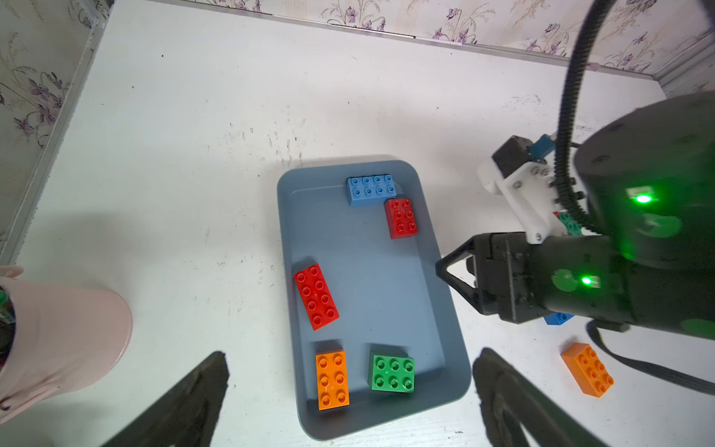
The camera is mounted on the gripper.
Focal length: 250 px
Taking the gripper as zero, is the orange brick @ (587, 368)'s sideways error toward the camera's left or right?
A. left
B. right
B. right
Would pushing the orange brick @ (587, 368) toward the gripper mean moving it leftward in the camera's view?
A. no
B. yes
B. yes
